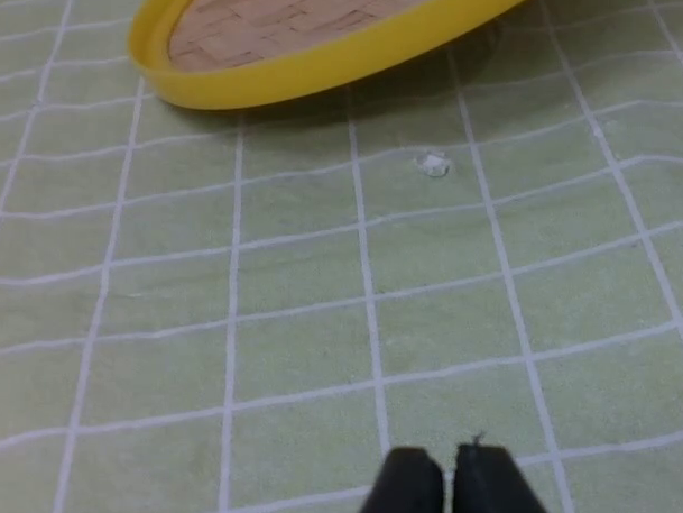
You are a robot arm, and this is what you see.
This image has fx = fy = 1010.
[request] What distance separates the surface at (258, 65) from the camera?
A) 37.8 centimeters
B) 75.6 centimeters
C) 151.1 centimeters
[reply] A
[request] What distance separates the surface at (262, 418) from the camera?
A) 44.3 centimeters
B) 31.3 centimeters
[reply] B
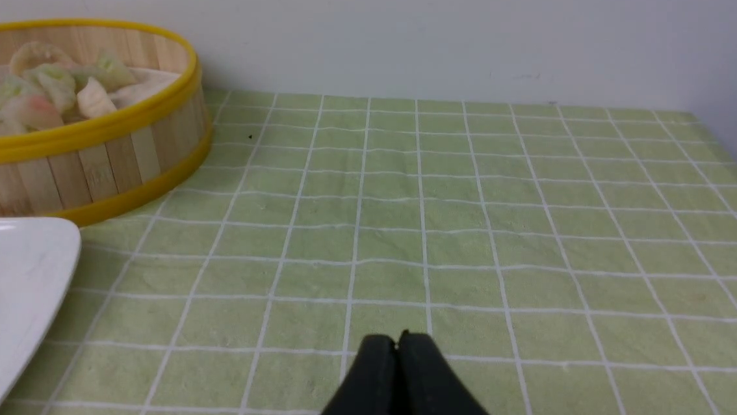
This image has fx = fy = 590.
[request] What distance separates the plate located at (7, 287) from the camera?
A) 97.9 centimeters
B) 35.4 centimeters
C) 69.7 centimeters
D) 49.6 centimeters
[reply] B
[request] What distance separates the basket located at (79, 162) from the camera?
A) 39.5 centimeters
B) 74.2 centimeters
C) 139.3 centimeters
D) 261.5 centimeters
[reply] A
